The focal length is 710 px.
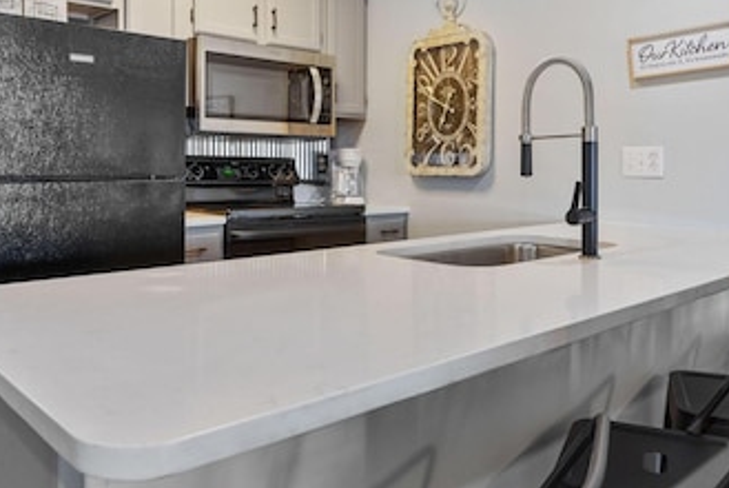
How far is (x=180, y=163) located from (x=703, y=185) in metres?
1.82

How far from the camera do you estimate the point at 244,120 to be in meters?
3.19

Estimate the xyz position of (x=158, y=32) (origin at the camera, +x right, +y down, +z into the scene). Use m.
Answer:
(-0.87, -0.89, 2.95)

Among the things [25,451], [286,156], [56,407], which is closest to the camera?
[56,407]

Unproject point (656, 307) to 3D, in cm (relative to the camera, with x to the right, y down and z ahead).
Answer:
(50, 11, 122)

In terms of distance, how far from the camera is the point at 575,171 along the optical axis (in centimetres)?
289

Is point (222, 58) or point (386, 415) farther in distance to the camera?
point (222, 58)

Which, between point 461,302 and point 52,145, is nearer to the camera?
point 461,302

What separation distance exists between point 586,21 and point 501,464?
2.08 meters

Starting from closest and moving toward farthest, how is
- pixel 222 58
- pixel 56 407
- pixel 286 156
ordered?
pixel 56 407 < pixel 222 58 < pixel 286 156

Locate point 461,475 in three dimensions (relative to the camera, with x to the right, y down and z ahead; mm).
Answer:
(167, 397, 1240)

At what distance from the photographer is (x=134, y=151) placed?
2262 mm

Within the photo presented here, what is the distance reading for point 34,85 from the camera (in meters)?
2.04

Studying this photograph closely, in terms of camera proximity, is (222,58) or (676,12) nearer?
(676,12)

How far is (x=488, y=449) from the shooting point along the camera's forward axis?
4.20 feet

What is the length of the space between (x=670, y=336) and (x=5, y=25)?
197 cm

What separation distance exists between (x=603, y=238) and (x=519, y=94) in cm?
103

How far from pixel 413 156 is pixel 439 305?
2467 millimetres

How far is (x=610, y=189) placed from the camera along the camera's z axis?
279 centimetres

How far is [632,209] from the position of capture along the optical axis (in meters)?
2.73

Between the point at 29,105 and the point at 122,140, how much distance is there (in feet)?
0.96

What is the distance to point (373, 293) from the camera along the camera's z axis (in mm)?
1206

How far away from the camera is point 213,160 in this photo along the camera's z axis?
3347 mm
